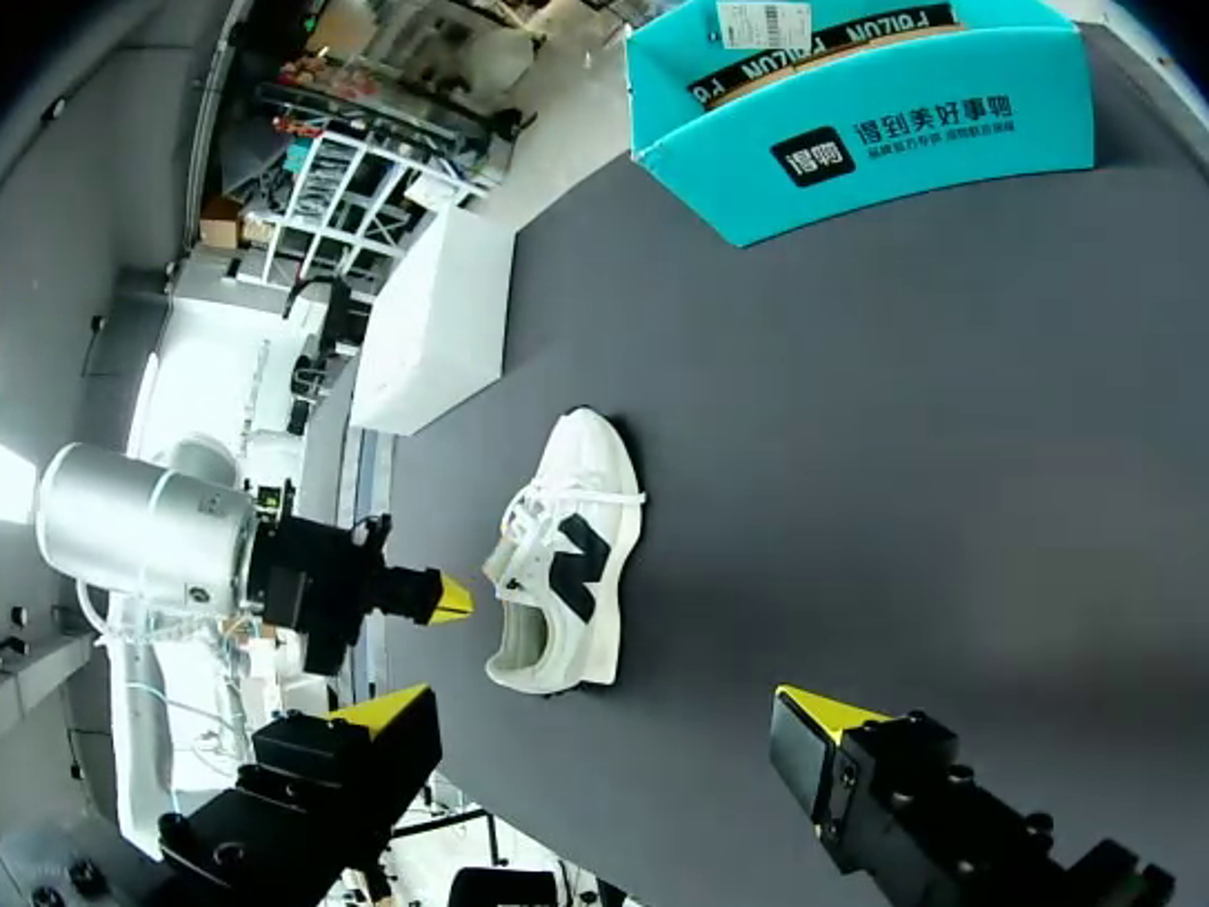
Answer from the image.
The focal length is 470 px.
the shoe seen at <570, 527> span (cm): 28.3
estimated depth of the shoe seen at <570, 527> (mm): 436
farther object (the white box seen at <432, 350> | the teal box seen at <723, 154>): white box
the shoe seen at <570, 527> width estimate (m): 0.123
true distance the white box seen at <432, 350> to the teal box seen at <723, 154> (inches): 18.4
